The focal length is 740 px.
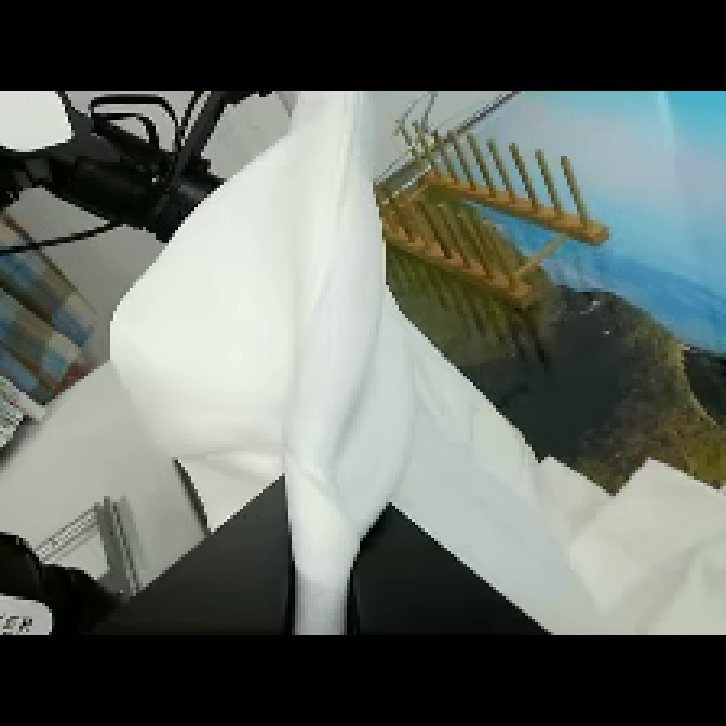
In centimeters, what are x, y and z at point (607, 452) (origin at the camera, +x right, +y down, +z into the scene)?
(24.1, 4.0, 61.3)

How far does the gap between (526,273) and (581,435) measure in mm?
277

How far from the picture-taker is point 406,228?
1064mm

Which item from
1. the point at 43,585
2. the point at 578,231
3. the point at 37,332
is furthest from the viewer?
the point at 37,332

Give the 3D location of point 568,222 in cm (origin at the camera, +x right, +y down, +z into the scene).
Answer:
(30.0, -21.5, 88.1)

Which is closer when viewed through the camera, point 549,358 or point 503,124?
point 549,358

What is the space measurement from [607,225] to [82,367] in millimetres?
860

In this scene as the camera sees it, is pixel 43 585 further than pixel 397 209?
No

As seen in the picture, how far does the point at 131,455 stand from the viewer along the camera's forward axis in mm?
958

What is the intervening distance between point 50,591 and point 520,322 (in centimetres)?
53.3

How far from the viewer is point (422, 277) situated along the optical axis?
0.954 meters

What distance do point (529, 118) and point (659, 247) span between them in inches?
17.31

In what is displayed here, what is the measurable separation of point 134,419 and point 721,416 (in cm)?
71.6

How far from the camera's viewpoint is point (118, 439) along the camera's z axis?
1004 millimetres

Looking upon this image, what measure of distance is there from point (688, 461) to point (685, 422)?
1.79 inches

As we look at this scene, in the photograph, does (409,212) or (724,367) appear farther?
(409,212)

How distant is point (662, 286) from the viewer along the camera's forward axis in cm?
72.4

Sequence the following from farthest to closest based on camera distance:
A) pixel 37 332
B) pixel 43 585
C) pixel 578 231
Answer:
pixel 37 332 → pixel 578 231 → pixel 43 585

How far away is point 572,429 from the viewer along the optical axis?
65.3cm

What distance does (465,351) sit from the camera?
2.658ft

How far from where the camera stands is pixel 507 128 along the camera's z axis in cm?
113.2

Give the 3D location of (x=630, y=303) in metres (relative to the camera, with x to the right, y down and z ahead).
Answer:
(0.309, -0.099, 0.730)

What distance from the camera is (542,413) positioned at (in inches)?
26.97
